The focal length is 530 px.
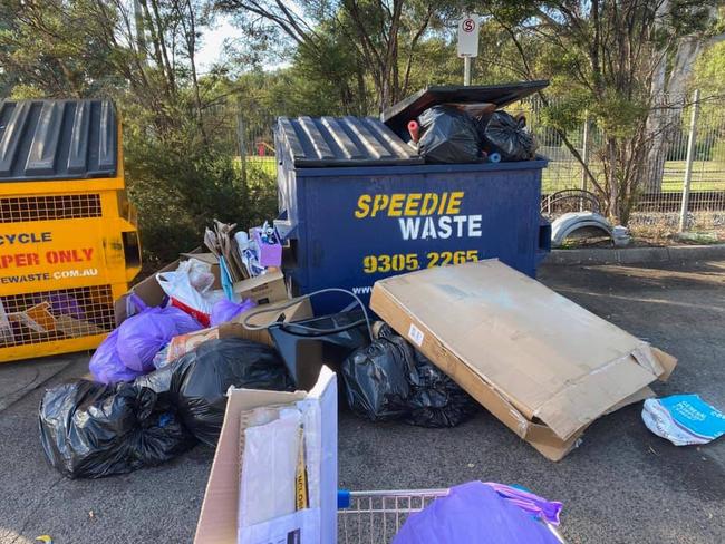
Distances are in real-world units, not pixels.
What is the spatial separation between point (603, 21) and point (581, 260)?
2.94 metres

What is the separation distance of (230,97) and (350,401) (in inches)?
224

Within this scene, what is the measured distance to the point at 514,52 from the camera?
794 centimetres

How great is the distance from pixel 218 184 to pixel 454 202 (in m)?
2.75

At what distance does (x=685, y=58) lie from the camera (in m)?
9.99

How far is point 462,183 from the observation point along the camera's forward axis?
3.46 metres

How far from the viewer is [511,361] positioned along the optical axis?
2502mm

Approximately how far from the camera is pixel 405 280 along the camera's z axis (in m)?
3.04

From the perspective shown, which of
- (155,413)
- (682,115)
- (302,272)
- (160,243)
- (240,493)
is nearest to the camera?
(240,493)

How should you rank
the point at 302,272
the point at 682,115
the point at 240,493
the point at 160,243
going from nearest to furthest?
the point at 240,493 → the point at 302,272 → the point at 160,243 → the point at 682,115

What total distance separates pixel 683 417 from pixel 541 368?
2.67 feet

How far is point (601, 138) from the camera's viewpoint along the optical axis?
7008 mm

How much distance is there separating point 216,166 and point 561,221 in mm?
3998

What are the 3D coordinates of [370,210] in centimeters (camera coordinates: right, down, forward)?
(5, -39, 334)

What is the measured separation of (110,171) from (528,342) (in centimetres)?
274

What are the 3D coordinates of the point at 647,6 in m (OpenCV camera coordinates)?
(3.36, -3.14, 6.30)

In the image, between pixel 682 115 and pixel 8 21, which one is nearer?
pixel 8 21

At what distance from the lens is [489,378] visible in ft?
7.96

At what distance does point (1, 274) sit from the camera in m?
3.34

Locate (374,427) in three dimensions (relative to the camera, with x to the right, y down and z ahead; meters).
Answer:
(0.06, 0.80, 2.74)

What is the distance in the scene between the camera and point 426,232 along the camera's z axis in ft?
11.4

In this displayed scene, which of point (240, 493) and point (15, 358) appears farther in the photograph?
point (15, 358)

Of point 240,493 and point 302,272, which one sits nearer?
point 240,493
